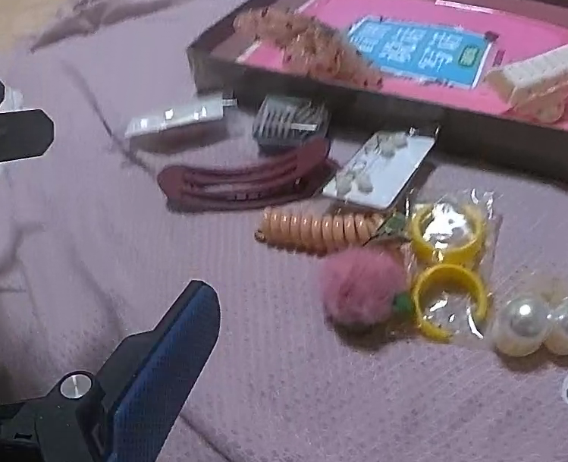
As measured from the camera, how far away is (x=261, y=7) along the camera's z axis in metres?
0.391

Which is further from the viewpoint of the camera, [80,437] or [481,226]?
[481,226]

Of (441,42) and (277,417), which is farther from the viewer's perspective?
(441,42)

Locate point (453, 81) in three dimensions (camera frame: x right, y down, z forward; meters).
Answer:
(0.124, -0.110, 0.315)

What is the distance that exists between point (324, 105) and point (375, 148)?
4.7 cm

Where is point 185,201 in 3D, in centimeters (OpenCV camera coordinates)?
(-5.9, -1.6, 27.5)

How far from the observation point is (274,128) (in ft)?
0.930

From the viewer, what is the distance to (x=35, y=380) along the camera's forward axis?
0.750 ft

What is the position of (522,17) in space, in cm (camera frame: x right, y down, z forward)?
(22.1, -20.3, 36.7)

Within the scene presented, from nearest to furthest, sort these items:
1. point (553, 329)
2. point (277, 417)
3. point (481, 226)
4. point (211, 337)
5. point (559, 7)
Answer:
point (211, 337) → point (553, 329) → point (277, 417) → point (481, 226) → point (559, 7)

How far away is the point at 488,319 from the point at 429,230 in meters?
0.055

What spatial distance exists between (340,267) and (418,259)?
4.4cm

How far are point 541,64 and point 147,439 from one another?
29.9 cm

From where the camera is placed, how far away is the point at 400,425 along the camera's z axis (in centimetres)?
18.0

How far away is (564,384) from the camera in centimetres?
17.2

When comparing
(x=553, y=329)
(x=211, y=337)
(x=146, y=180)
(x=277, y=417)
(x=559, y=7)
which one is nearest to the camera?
(x=211, y=337)

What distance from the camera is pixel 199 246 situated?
0.255m

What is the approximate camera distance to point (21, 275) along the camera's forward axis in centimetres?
26.3

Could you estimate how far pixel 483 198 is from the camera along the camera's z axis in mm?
238

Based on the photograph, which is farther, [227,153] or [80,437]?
[227,153]

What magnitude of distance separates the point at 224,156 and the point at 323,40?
0.101 meters

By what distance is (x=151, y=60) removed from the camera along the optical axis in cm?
39.9

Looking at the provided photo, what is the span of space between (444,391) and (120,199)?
0.218 metres
